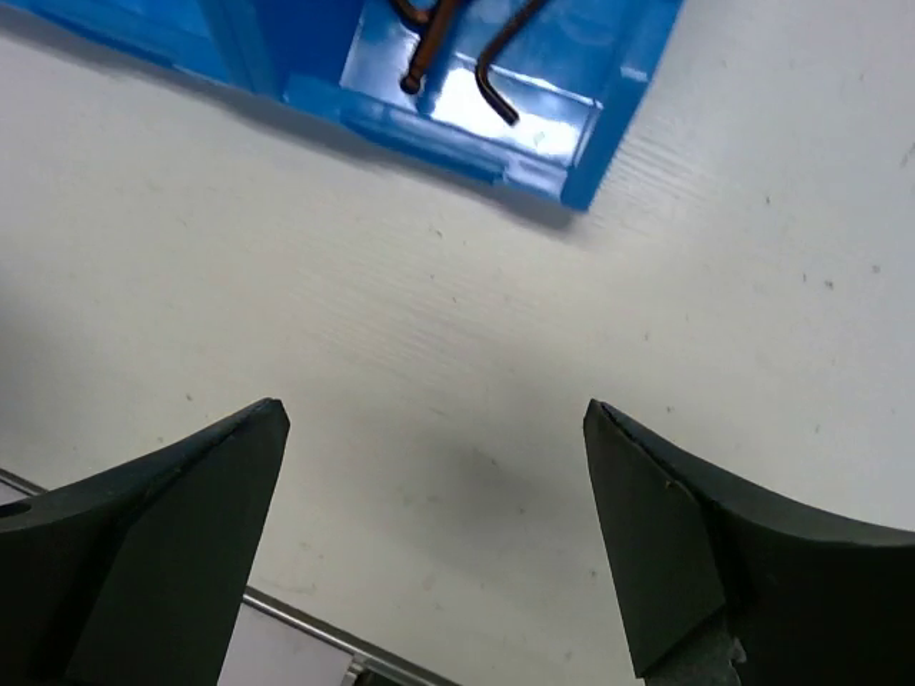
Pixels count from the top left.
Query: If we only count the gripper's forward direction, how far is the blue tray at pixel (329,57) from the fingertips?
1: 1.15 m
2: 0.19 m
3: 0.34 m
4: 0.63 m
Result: 2: 0.19 m
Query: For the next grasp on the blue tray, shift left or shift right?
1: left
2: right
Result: 1: left
